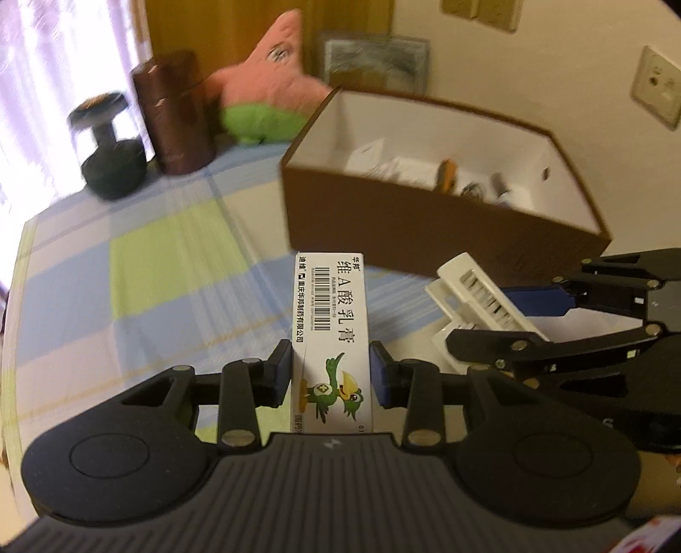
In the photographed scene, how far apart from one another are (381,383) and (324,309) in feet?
0.187

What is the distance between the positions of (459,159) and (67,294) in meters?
0.602

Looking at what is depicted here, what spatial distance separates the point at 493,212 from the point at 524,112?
0.323 metres

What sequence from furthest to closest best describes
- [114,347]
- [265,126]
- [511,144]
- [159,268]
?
[265,126] > [511,144] > [159,268] > [114,347]

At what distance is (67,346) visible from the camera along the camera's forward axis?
26.2cm

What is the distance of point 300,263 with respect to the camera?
17.4cm

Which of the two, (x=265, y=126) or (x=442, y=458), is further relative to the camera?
(x=265, y=126)

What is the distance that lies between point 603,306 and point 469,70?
523 millimetres

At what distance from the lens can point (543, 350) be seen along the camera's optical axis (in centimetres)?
10.5

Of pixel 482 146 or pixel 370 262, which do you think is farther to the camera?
pixel 482 146

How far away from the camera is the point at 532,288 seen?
157 mm

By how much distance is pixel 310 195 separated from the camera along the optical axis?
28.6 cm

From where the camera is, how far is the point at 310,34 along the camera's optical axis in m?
0.484

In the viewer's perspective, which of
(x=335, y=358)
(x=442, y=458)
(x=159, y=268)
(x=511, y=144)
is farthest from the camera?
(x=511, y=144)

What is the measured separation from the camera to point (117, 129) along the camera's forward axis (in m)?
0.378

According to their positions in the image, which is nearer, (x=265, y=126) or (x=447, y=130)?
(x=447, y=130)

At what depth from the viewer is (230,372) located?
0.096 meters

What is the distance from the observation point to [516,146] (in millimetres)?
404

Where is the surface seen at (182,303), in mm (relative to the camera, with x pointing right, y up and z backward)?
(-160, -34, -311)

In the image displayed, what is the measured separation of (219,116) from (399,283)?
396mm

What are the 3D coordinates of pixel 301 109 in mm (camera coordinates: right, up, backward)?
(-50, 259, -461)

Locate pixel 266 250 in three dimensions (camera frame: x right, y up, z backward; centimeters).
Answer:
(-7.6, 2.4, -35.9)

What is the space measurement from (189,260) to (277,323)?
138 millimetres
